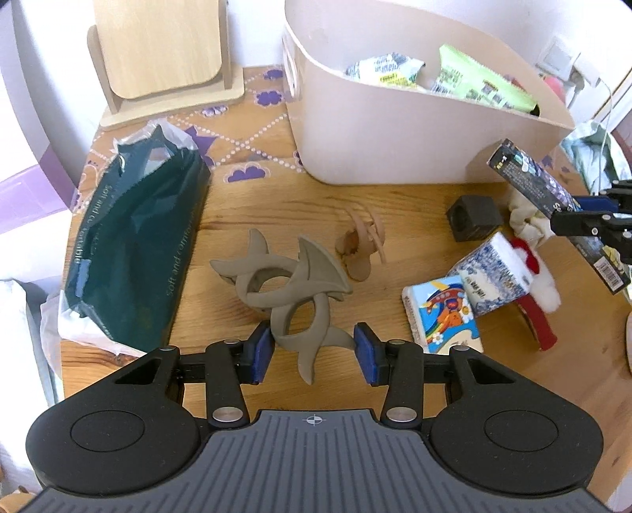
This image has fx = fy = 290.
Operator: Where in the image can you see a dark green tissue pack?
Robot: <134, 245>
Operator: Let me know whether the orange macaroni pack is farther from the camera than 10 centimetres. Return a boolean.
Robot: Can't see any orange macaroni pack.
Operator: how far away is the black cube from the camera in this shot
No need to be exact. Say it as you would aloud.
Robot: Twenty-three centimetres.
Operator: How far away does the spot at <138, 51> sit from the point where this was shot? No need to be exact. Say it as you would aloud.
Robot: Twenty-one centimetres.
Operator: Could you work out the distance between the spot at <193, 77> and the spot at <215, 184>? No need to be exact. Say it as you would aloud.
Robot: Fifteen centimetres.
